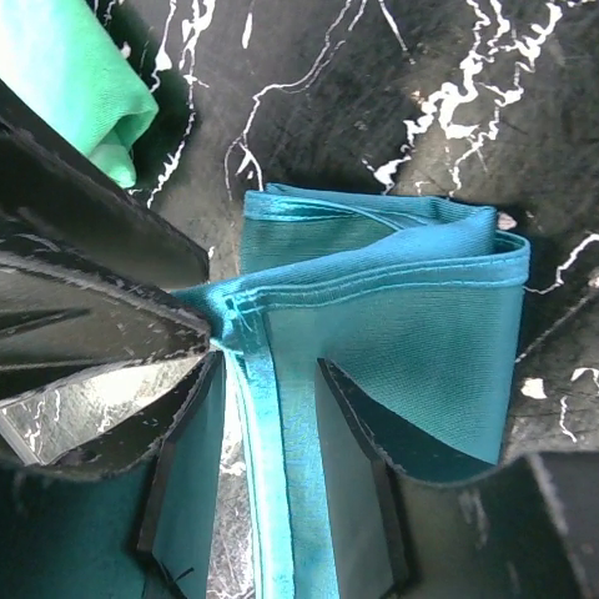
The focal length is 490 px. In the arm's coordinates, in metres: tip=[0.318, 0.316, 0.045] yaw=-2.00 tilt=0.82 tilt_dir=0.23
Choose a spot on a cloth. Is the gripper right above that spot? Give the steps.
Cloth: pixel (50, 50)
Where the gripper would land: (265, 368)
Gap right in the picture ≈ -0.095 m
Gap up in the picture ≈ 0.103 m
Picture right, in the arm's axes = (cos(yaw), sin(yaw)) = (cos(-2.00), sin(-2.00)) = (-0.416, -0.909)
Picture up, in the arm's axes = (-sin(yaw), cos(yaw)) = (0.909, -0.416)
Move = gap right × picture right + gap up × picture up = -0.095 × (-0.416, -0.909) + 0.103 × (0.909, -0.416) = (0.133, 0.044) m
Goal = tip + move = (0.318, 0.316) + (0.133, 0.044) = (0.451, 0.360) m
Length of the move = √(0.133² + 0.044²) = 0.140 m
Lined up (within 0.02 m)? 0.140 ≥ 0.02, so no
